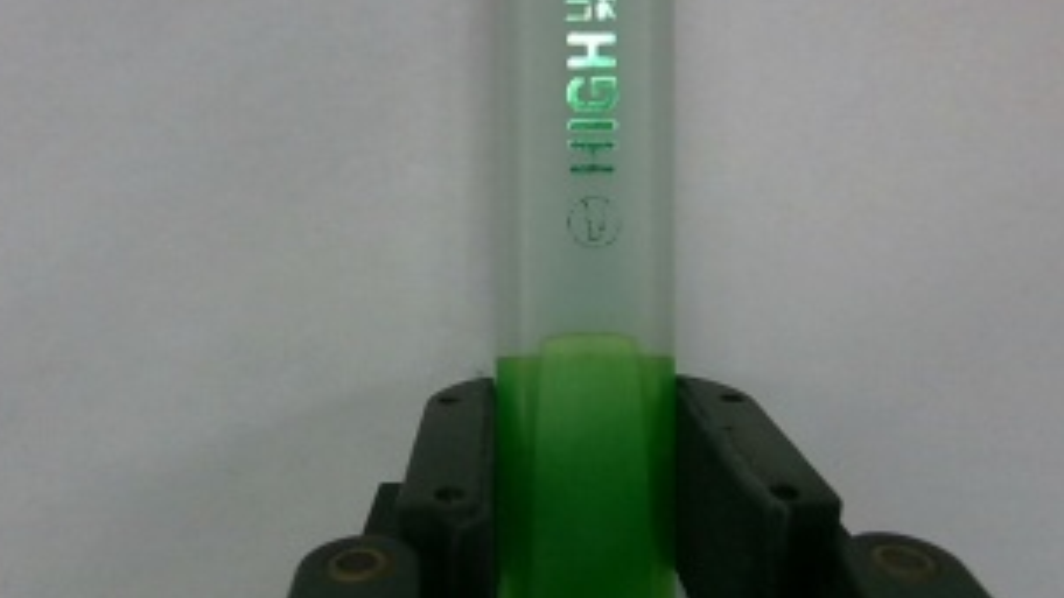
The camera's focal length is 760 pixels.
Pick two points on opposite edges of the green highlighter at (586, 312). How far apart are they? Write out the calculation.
Physical size ≈ 2.1 cm
Opposite edges: (505, 312), (673, 312)
Apparent size = 673 - 505 = 168 px
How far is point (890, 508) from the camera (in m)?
0.12
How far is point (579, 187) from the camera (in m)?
0.09
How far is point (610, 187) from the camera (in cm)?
8.7
